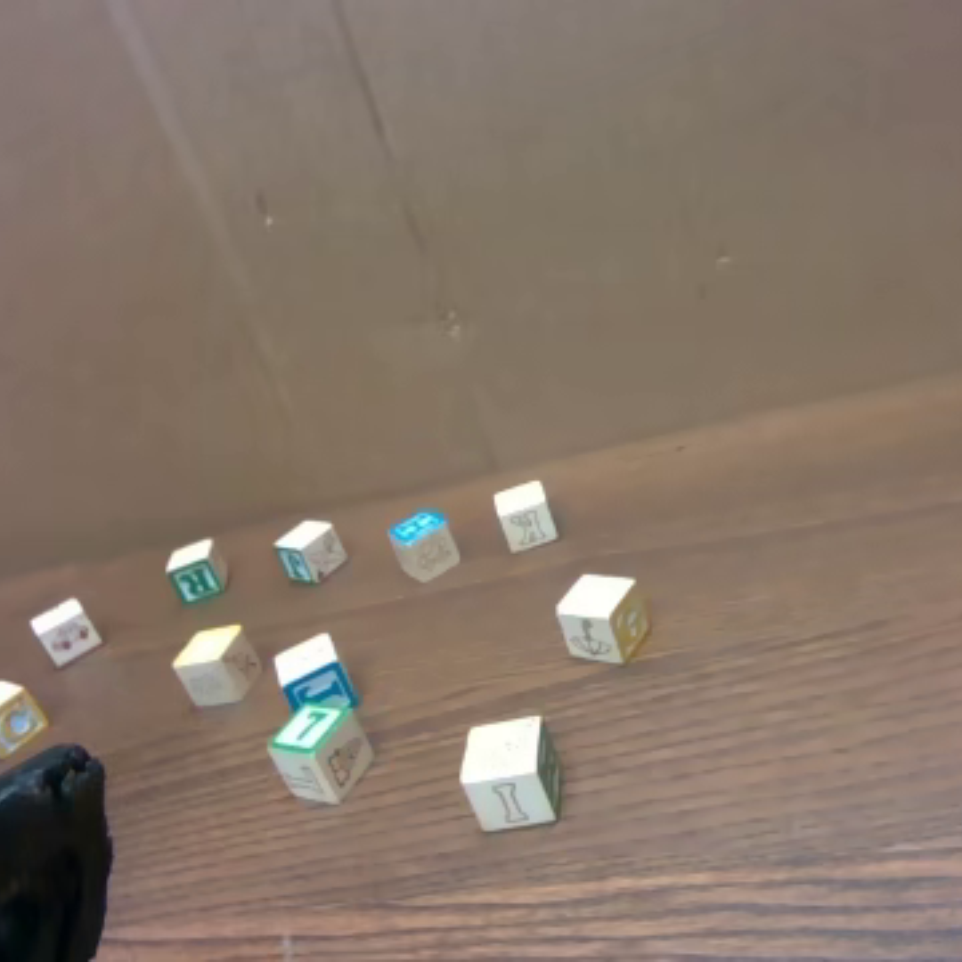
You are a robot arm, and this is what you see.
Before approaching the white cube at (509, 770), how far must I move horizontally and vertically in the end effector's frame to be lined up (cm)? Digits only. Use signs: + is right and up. (-2.0, -16.4)
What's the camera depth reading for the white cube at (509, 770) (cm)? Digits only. 32.6
